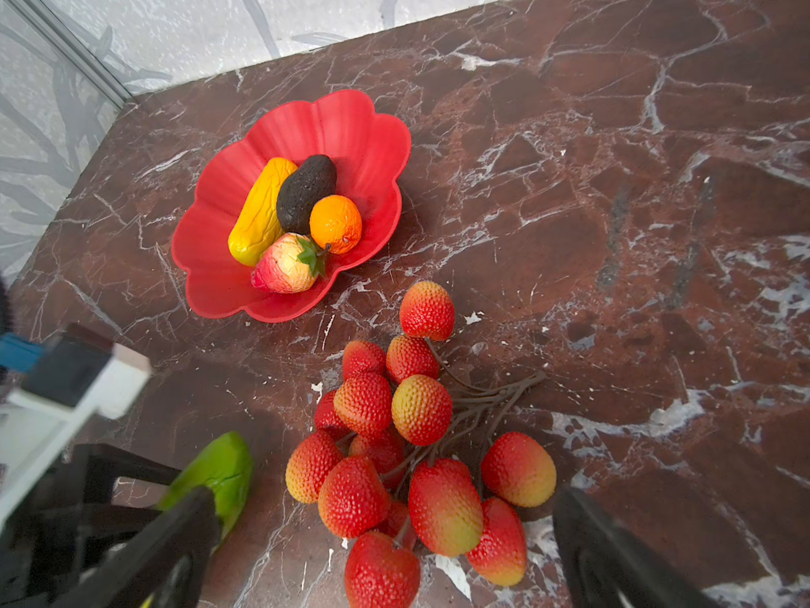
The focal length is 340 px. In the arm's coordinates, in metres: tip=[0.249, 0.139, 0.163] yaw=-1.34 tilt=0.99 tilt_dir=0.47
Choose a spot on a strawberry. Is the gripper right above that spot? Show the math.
Strawberry: pixel (499, 556)
Going straight down, the gripper lands at: (436, 499)
Offset right in the image ≈ 0.024 m
Offset up in the image ≈ -0.024 m
Image right, in the arm's axes = (cos(yaw), sin(yaw)) = (cos(-1.34), sin(-1.34)) = (0.229, -0.973)
Image up, in the arm's axes = (-sin(yaw), cos(yaw)) = (0.973, 0.229)
Move = offset right * image right + offset up * image up = 0.024 * (0.229, -0.973) + (-0.024) * (0.973, 0.229) = (-0.018, -0.029) m
Target = tip + move = (0.249, 0.139) + (-0.018, -0.029) = (0.231, 0.110) m
Distance to move = sqrt((-0.018)^2 + (-0.029)^2) = 0.034 m
Lined up (within 0.02 m)? 0.034 >= 0.02, so no
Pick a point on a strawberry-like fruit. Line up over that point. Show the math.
Strawberry-like fruit: pixel (516, 465)
Going straight down, the gripper lands at: (436, 499)
Offset right in the image ≈ 0.039 m
Offset up in the image ≈ 0.016 m
Image right, in the arm's axes = (cos(yaw), sin(yaw)) = (cos(-1.34), sin(-1.34)) = (0.229, -0.973)
Image up, in the arm's axes = (-sin(yaw), cos(yaw)) = (0.973, 0.229)
Move = offset right * image right + offset up * image up = 0.039 * (0.229, -0.973) + 0.016 * (0.973, 0.229) = (0.024, -0.034) m
Target = tip + move = (0.249, 0.139) + (0.024, -0.034) = (0.273, 0.105) m
Distance to move = sqrt(0.024^2 + (-0.034)^2) = 0.042 m
Lined up already (within 0.02 m)? 0.042 >= 0.02, so no
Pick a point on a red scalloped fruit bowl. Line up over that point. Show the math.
Red scalloped fruit bowl: pixel (337, 127)
Going straight down, the gripper lands at: (436, 499)
Offset right in the image ≈ -0.088 m
Offset up in the image ≈ 0.333 m
Image right, in the arm's axes = (cos(yaw), sin(yaw)) = (cos(-1.34), sin(-1.34)) = (0.229, -0.973)
Image up, in the arm's axes = (-sin(yaw), cos(yaw)) = (0.973, 0.229)
Move = offset right * image right + offset up * image up = -0.088 * (0.229, -0.973) + 0.333 * (0.973, 0.229) = (0.304, 0.162) m
Target = tip + move = (0.249, 0.139) + (0.304, 0.162) = (0.553, 0.301) m
Distance to move = sqrt(0.304^2 + 0.162^2) = 0.344 m
Lined up already (within 0.02 m)? 0.344 >= 0.02, so no
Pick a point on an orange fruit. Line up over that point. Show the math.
Orange fruit: pixel (334, 220)
Going straight down, the gripper lands at: (436, 499)
Offset right in the image ≈ -0.078 m
Offset up in the image ≈ 0.201 m
Image right, in the arm's axes = (cos(yaw), sin(yaw)) = (cos(-1.34), sin(-1.34)) = (0.229, -0.973)
Image up, in the arm's axes = (-sin(yaw), cos(yaw)) = (0.973, 0.229)
Move = offset right * image right + offset up * image up = -0.078 * (0.229, -0.973) + 0.201 * (0.973, 0.229) = (0.178, 0.122) m
Target = tip + move = (0.249, 0.139) + (0.178, 0.122) = (0.427, 0.261) m
Distance to move = sqrt(0.178^2 + 0.122^2) = 0.216 m
Lined up already (within 0.02 m)? 0.216 >= 0.02, so no
